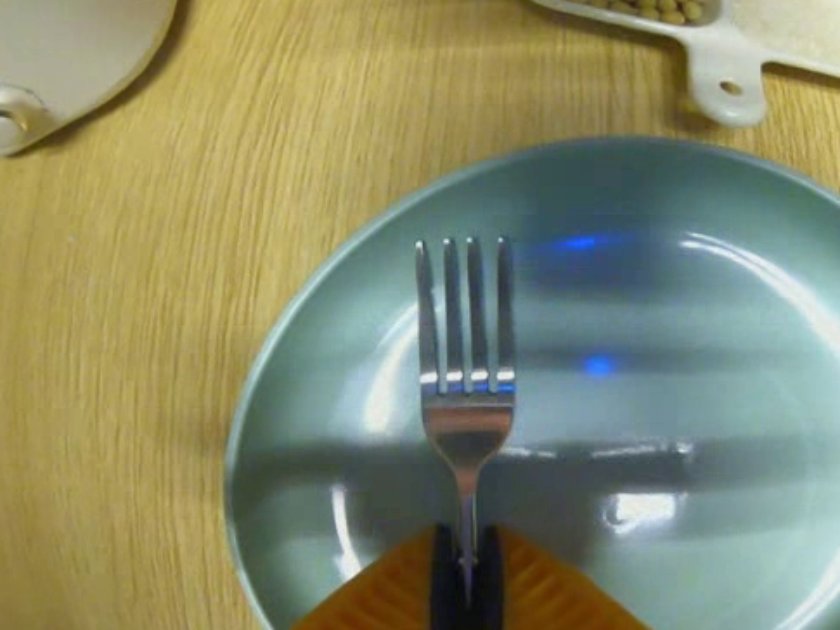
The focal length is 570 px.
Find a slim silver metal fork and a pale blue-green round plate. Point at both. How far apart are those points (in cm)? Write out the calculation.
Slim silver metal fork: at (466, 390), depth: about 14.2 cm
Pale blue-green round plate: at (736, 462), depth: about 14.3 cm
Difference across the image: about 8.1 cm
Depth difference = 14.3 - 14.2 = 0.1 cm
Distance = sqrt(difference across the image^2 + depth difference^2) = sqrt(8.1^2 + 0.1^2) = 8.1 cm
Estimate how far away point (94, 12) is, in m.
0.14
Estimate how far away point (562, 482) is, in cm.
15.0
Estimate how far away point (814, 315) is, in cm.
13.8
